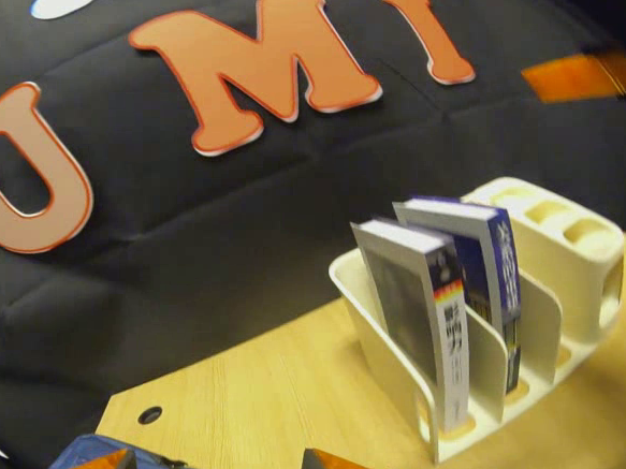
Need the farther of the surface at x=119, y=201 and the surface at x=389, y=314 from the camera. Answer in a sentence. Of the surface at x=119, y=201 and the surface at x=389, y=314, the more distant from the viewpoint is the surface at x=119, y=201.
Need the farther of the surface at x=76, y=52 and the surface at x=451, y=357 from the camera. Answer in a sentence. Of the surface at x=76, y=52 and the surface at x=451, y=357, the more distant from the viewpoint is the surface at x=76, y=52.
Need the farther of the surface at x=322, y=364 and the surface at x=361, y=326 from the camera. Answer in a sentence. Of the surface at x=322, y=364 and the surface at x=361, y=326, the more distant from the viewpoint is the surface at x=322, y=364.
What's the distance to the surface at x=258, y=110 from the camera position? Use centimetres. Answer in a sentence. The photo places the surface at x=258, y=110 at a depth of 55.7 cm.
